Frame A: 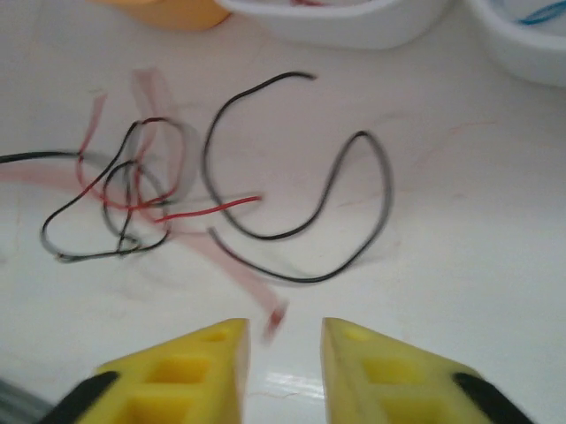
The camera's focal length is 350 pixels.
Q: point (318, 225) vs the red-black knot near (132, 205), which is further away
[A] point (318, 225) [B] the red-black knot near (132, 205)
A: [B] the red-black knot near (132, 205)
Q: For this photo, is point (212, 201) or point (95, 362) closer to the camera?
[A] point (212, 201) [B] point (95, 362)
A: [A] point (212, 201)
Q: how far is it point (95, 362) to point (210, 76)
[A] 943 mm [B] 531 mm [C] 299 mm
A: [C] 299 mm
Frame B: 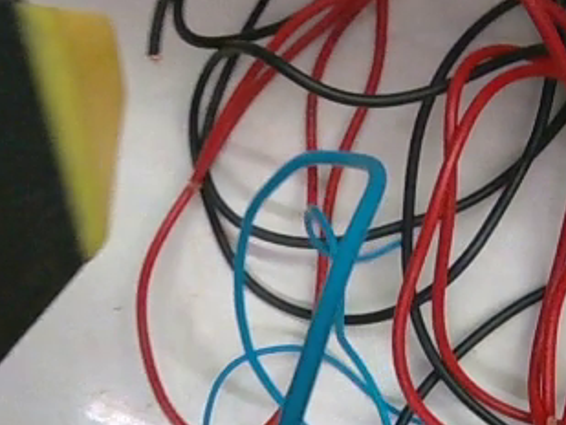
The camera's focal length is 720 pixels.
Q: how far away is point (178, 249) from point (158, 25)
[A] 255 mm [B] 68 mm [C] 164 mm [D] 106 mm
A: [B] 68 mm
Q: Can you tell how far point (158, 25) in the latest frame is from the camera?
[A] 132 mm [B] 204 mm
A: [B] 204 mm
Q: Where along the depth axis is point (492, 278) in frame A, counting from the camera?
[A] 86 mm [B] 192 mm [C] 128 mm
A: [B] 192 mm
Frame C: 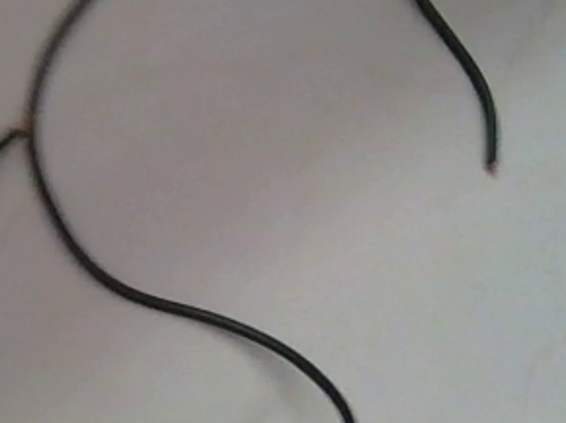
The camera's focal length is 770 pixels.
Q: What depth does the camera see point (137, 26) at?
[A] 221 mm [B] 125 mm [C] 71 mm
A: [A] 221 mm
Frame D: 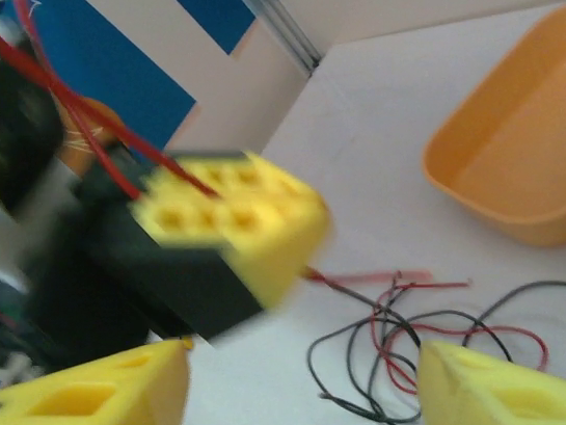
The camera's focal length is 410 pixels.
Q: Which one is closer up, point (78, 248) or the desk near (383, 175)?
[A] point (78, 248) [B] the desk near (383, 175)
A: [A] point (78, 248)
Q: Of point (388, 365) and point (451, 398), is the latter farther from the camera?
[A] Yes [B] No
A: [B] No
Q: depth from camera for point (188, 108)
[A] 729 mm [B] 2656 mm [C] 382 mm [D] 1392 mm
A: [A] 729 mm
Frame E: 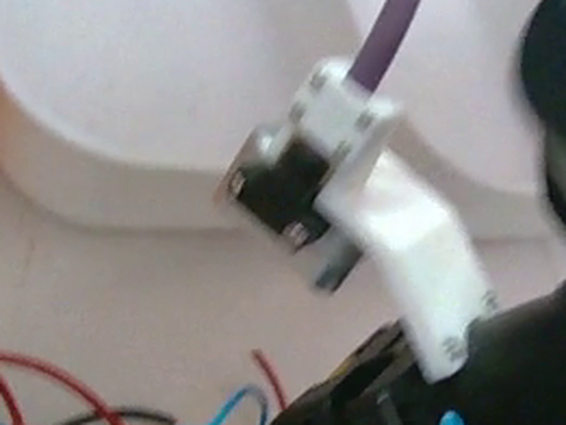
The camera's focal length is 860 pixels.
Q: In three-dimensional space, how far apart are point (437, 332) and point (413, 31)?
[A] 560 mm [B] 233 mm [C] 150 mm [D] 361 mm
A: [D] 361 mm
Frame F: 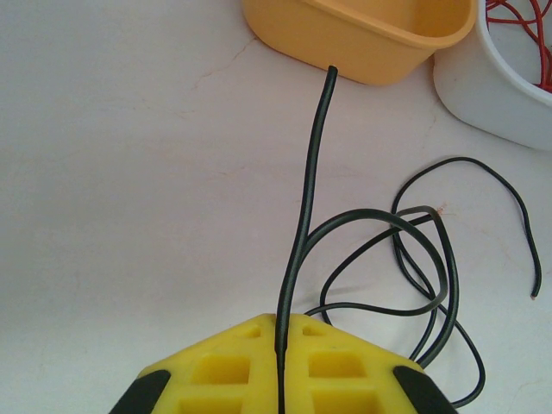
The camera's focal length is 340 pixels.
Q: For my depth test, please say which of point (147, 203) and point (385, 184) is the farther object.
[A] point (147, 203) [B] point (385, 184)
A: [B] point (385, 184)
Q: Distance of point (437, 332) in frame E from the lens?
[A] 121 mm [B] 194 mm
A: [B] 194 mm
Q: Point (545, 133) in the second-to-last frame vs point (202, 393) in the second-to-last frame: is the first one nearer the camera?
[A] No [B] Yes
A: [B] Yes
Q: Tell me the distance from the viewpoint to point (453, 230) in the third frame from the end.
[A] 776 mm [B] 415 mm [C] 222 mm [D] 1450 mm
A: [B] 415 mm
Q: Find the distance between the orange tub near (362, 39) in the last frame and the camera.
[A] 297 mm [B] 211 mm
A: [B] 211 mm
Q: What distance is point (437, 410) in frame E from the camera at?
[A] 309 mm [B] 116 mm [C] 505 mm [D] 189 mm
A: [D] 189 mm
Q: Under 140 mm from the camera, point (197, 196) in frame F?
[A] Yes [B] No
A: [B] No
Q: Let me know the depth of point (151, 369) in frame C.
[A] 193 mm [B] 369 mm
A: [A] 193 mm
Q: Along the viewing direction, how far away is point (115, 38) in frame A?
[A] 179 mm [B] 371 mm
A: [B] 371 mm
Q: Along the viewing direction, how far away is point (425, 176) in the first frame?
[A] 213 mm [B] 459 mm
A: [A] 213 mm
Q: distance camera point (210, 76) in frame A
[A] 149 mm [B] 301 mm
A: [B] 301 mm
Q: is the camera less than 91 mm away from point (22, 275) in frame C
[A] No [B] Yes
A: [A] No
